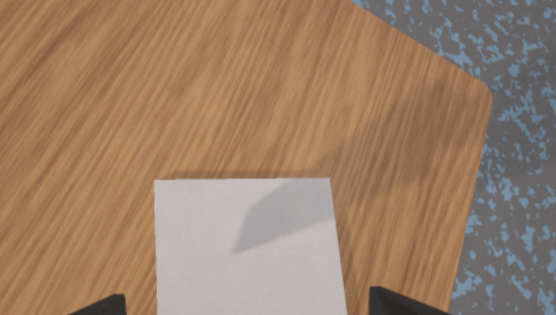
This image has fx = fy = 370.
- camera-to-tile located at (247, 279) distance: 0.167m
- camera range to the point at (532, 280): 0.233m
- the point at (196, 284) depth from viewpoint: 0.159m
